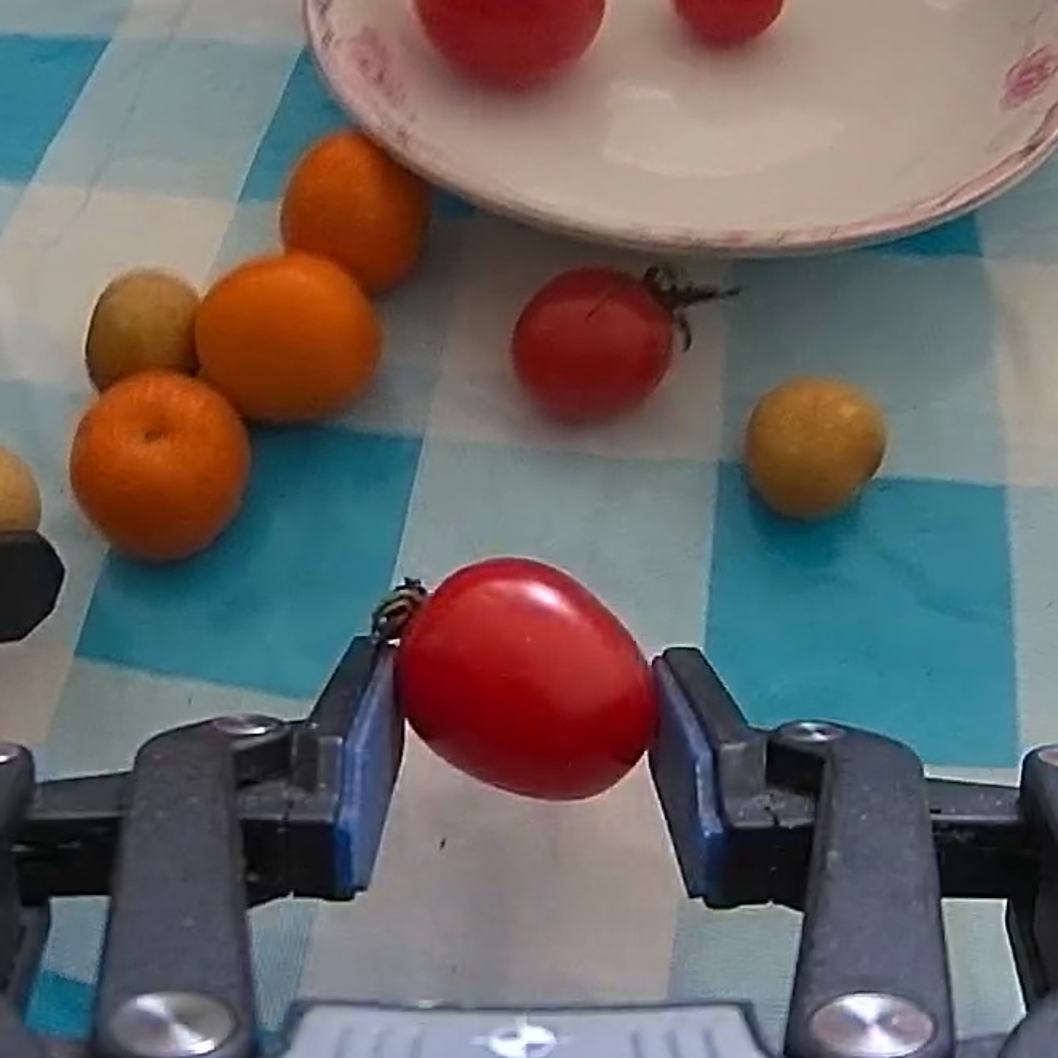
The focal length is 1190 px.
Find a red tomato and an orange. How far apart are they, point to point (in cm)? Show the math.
Red tomato: at (521, 681), depth ≈ 12.8 cm
Orange: at (157, 443), depth ≈ 20.0 cm
Gap in the image plane ≈ 6.7 cm
Depth gap = 20.0 − 12.8 = 7.2 cm
Straight-line distance = √(gap in the image plane² + depth gap²) = √(6.7² + 7.2²) = 9.8 cm
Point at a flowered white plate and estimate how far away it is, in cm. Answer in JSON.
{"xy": [921, 67], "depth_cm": 26.8}
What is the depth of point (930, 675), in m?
0.19
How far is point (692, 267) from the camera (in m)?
0.24
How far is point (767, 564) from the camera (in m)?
0.21
